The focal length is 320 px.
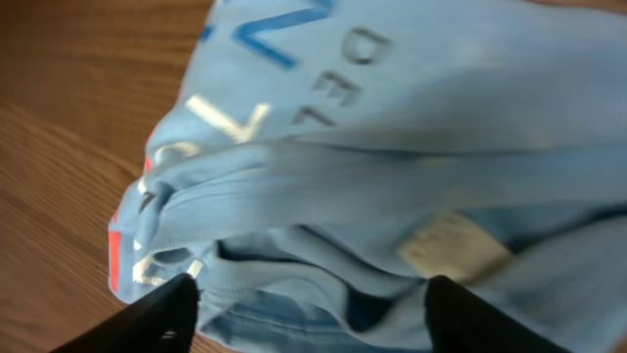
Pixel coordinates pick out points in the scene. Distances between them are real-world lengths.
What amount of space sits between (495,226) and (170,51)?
206 millimetres

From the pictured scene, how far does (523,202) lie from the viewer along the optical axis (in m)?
0.10

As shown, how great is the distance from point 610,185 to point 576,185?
10 millimetres

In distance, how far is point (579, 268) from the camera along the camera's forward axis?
9.8cm

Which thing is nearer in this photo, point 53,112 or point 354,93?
point 354,93

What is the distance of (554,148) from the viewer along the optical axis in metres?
0.10

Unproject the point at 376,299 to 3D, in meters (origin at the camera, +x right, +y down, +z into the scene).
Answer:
(0.025, 0.047, 0.121)

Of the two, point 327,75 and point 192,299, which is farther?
point 327,75

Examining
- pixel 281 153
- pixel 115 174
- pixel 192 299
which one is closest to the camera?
pixel 192 299

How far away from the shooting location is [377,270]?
0.12m

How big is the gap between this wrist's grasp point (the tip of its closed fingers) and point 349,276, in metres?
0.03

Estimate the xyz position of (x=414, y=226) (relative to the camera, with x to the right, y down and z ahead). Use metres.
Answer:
(0.036, 0.018, 0.111)

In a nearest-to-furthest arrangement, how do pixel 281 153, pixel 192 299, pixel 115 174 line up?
pixel 192 299
pixel 281 153
pixel 115 174

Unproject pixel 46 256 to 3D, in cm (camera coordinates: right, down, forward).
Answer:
(-21.6, 6.6, 25.7)

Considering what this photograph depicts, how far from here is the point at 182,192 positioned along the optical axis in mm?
129

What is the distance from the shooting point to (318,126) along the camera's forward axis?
0.399ft

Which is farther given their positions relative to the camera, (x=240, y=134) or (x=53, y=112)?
(x=53, y=112)

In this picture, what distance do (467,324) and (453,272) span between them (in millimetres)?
39

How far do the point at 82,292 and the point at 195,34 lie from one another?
0.21 m

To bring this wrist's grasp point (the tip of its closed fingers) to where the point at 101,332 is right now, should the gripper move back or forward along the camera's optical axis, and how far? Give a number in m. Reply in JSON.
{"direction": "back", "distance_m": 0.036}

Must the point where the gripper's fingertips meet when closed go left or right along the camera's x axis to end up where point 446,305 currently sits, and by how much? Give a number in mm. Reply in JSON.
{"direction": "right", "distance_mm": 35}

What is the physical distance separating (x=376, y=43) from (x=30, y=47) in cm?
28.6

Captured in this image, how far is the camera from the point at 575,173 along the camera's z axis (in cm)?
10.0

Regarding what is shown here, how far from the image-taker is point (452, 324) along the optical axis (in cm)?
7.8

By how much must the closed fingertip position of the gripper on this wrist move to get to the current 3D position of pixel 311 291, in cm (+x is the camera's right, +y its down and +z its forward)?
(0.0, 1.2, 3.3)

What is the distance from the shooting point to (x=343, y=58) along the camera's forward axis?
0.396 feet

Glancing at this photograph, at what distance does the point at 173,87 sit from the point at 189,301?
0.16 m
